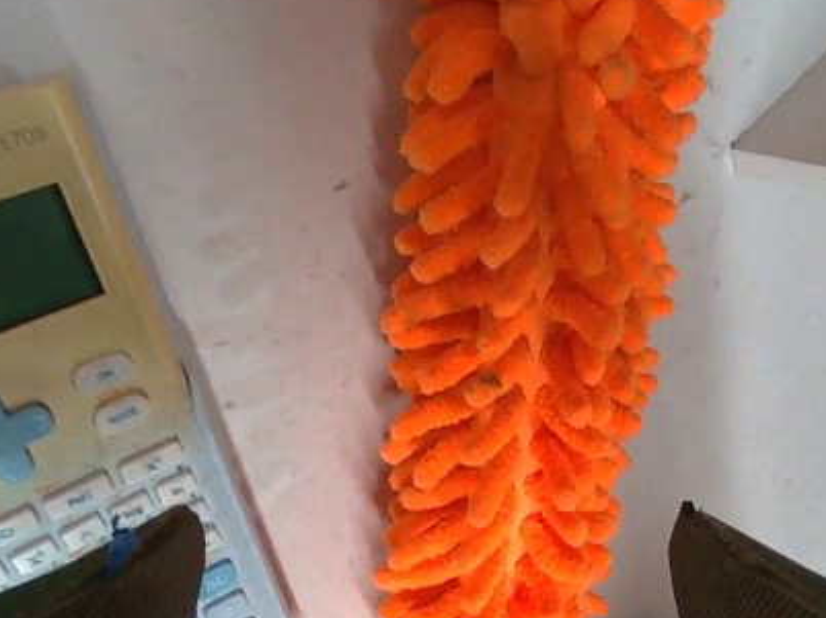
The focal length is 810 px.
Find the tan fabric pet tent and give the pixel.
Tan fabric pet tent not found

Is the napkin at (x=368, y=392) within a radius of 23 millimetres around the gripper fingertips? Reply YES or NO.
Not in this picture

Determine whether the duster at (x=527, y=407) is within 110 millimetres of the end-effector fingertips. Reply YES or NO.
YES

